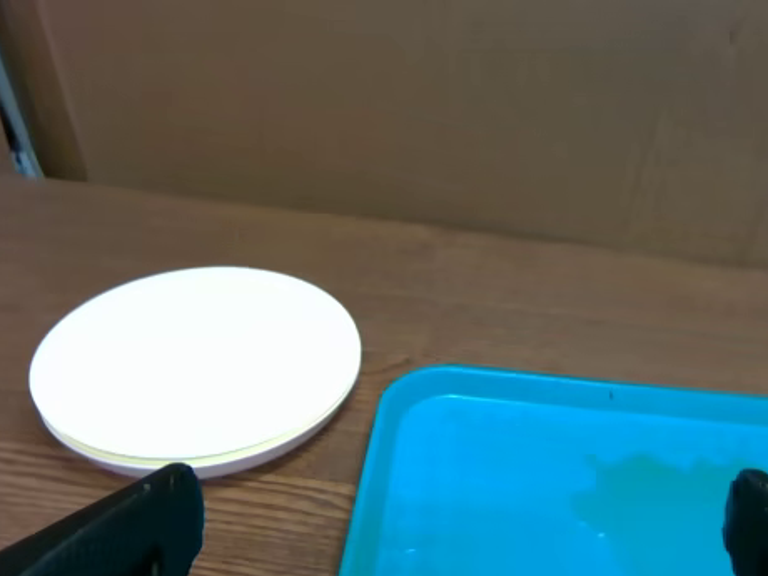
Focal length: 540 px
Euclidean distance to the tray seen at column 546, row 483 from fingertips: 23.1 centimeters.
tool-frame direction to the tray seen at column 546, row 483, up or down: Down.
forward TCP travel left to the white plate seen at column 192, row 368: 23.2 centimeters.
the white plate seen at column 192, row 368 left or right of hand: Left.
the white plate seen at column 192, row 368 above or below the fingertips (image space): Above.
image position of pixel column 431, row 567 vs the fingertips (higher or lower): Lower.
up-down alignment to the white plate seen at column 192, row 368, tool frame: Down 12.5 centimeters.
